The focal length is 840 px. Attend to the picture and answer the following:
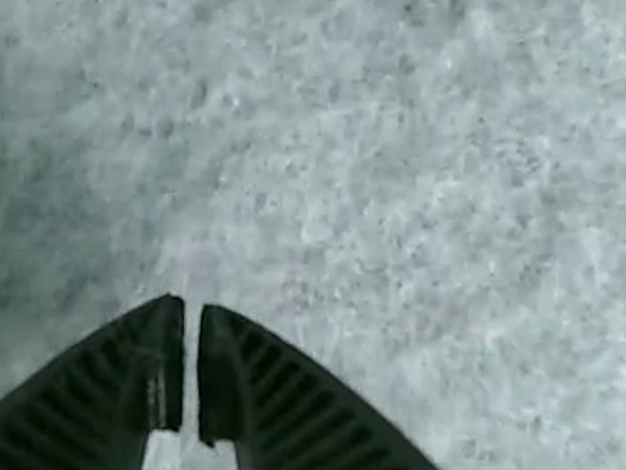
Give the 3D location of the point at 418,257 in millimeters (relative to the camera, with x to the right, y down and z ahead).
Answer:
(20, 4, 158)

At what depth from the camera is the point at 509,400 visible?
16.2cm

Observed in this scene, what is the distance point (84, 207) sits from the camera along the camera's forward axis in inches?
5.99

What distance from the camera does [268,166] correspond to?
0.15 meters

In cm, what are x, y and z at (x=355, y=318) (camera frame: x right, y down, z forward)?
(0.8, 1.5, 15.8)

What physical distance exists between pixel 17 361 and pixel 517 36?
0.11 m

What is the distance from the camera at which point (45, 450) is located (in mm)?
93

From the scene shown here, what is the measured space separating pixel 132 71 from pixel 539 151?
3.03 inches

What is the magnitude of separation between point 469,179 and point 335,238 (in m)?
0.03

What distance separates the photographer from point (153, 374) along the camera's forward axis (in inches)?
4.41

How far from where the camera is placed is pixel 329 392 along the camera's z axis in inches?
4.26

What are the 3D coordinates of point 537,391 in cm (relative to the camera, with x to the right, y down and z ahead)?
(4.1, 2.9, 16.2)

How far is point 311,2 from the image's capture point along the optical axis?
0.501 ft

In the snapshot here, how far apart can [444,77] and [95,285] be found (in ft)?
0.25

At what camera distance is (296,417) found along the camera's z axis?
0.10m

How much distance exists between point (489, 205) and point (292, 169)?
37 millimetres

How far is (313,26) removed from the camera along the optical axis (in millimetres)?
153

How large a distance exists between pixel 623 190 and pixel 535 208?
0.054 ft
